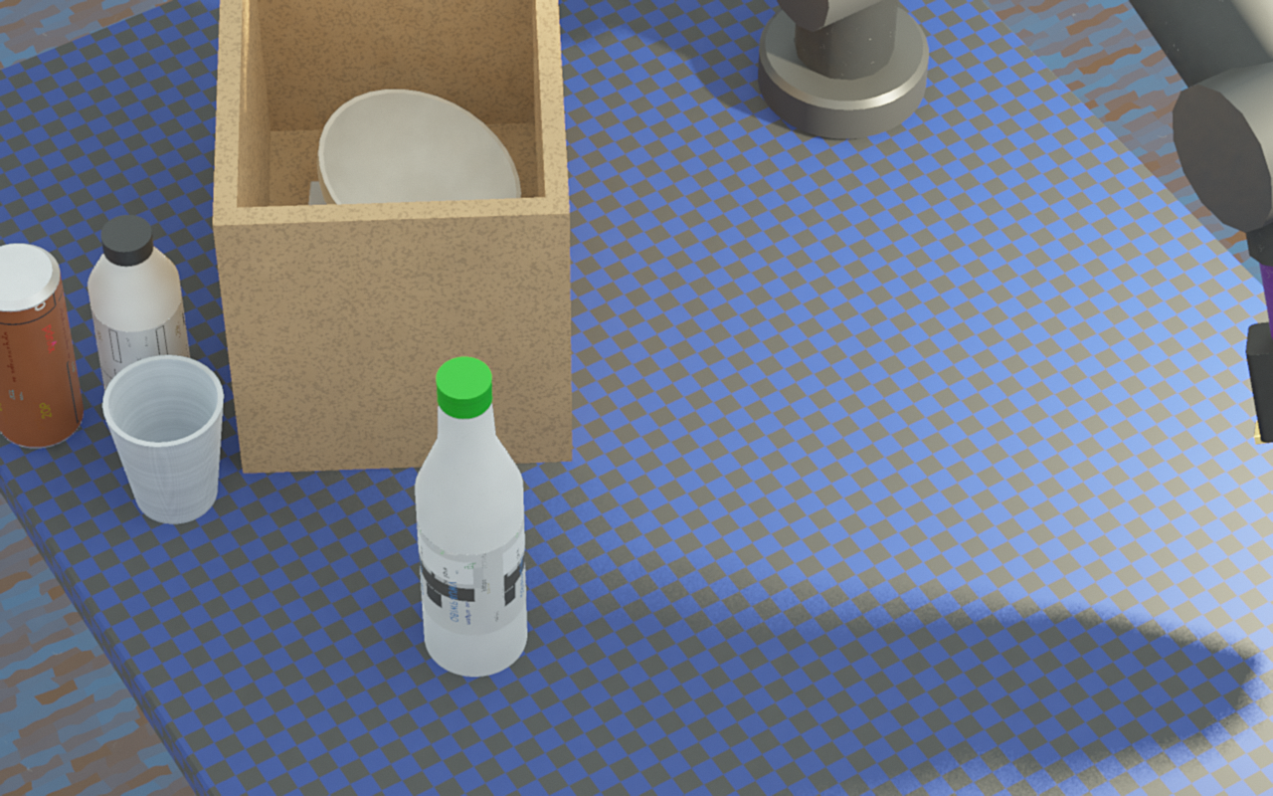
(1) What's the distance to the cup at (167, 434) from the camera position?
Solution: The range from the camera to the cup at (167, 434) is 2.16 metres.
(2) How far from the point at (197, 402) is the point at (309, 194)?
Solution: Going straight from the point at (309, 194) to the point at (197, 402) covers 0.21 metres.
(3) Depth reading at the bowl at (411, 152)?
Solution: The bowl at (411, 152) sits 2.32 metres from the camera.
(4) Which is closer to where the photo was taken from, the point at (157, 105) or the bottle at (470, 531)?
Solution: Comparing the point at (157, 105) and the bottle at (470, 531), the smaller distance from the camera belongs to the bottle at (470, 531).
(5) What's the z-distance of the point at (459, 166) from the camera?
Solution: The camera's distance to the point at (459, 166) comes out to 2.32 metres.
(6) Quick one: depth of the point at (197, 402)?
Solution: The range from the camera to the point at (197, 402) is 2.14 metres.
